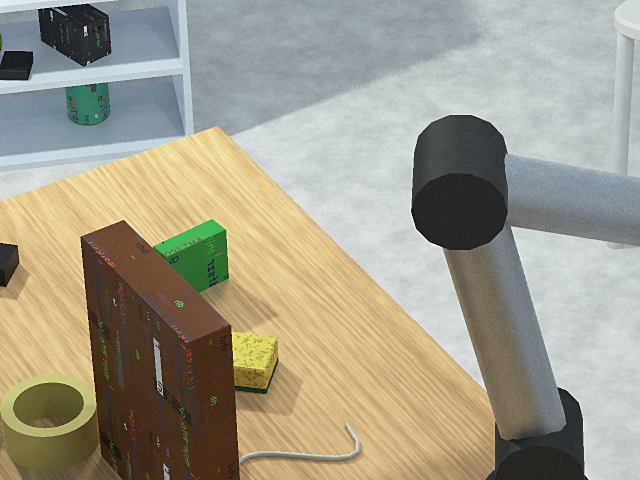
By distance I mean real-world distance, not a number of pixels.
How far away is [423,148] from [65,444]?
56.9 cm

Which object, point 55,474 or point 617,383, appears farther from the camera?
point 617,383

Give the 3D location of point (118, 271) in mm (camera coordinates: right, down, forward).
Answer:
(-200, 31, 2645)

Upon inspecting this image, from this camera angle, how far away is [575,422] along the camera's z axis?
271.1 cm

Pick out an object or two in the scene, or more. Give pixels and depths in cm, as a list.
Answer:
- box (157,365): 263.5 cm

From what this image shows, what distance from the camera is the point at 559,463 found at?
266.7 cm

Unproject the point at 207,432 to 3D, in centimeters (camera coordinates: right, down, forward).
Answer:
(-11.1, 19.0, 263.0)

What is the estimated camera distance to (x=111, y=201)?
3246 millimetres

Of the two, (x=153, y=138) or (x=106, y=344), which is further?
(x=153, y=138)

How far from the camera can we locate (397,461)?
2852 millimetres

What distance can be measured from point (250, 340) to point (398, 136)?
1.916 meters

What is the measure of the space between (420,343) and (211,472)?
0.429 meters

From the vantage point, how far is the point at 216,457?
2.656 metres

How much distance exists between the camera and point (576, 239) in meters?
4.585

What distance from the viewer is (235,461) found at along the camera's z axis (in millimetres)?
2674

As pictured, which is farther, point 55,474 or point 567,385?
point 567,385

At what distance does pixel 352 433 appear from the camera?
288.3cm

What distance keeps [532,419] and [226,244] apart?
0.564 m
